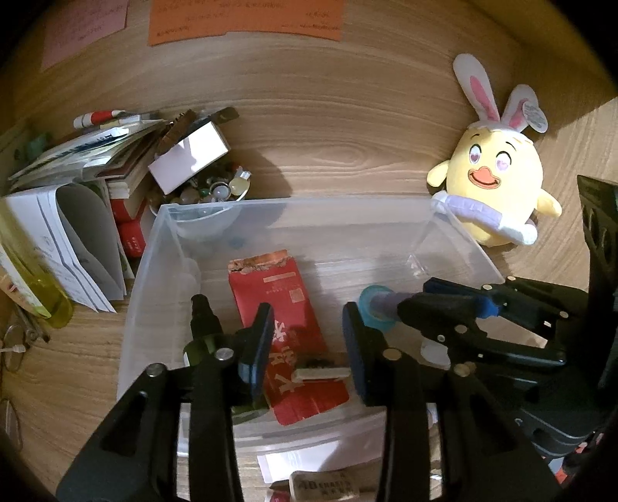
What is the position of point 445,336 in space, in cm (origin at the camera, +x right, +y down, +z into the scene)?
(7.5, 4.8, 10.8)

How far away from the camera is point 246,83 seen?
0.203m

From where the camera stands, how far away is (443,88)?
9.30 inches

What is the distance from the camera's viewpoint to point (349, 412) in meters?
0.137

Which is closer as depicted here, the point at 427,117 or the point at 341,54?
the point at 341,54

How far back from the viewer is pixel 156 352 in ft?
0.333

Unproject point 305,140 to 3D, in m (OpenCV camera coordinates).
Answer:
(-0.004, -0.133, 0.268)

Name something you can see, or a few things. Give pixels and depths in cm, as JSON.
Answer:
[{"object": "dark green bottle", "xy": [202, 328], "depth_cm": 14.1}, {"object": "bin", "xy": [143, 270], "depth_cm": 11.3}, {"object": "red foil packet", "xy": [286, 308], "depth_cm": 17.1}]

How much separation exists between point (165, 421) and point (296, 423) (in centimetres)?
11.0

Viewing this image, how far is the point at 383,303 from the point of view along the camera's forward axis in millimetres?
167

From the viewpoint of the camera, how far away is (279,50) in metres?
0.184

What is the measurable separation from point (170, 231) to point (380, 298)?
0.171 m

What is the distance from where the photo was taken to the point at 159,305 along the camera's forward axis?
0.121 meters

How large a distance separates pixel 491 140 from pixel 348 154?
0.655ft

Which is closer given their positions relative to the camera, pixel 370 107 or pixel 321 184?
pixel 370 107

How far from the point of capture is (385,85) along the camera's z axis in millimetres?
231

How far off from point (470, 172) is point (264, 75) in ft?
0.917

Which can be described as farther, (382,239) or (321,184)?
(321,184)
